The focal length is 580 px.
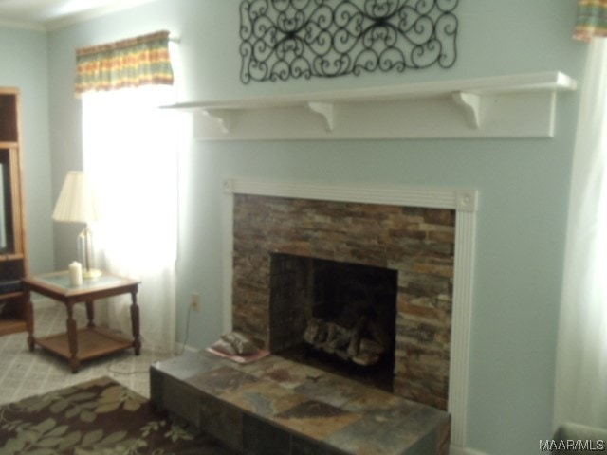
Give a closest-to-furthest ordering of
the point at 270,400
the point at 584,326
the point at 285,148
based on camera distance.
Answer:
the point at 584,326
the point at 270,400
the point at 285,148

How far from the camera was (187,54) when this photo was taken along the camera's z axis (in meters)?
3.41

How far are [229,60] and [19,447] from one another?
2.17 m

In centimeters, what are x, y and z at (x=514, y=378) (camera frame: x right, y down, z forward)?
(82, 59, 228)

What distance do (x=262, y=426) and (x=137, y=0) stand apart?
2.70 m

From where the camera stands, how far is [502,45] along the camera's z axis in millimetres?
2182

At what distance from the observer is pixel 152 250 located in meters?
3.70

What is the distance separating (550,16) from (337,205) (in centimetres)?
118

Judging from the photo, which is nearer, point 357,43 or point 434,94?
point 434,94

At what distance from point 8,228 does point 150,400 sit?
6.35ft

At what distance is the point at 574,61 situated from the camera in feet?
6.67

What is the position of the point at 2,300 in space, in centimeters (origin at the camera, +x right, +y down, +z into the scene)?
(-211, 51, 409)

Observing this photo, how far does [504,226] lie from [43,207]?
148 inches

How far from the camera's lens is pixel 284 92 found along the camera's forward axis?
2926mm

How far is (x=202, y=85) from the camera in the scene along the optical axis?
3350 mm

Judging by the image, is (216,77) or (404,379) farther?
(216,77)

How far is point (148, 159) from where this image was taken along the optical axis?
11.9ft

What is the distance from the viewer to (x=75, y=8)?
12.9ft

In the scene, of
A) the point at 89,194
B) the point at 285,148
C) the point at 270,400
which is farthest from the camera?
the point at 89,194

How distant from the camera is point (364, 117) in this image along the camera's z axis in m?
2.60

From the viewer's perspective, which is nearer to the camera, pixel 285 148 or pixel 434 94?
pixel 434 94

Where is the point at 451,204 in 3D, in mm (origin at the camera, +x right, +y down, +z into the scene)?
(598, -94, 2355)

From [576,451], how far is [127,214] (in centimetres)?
304
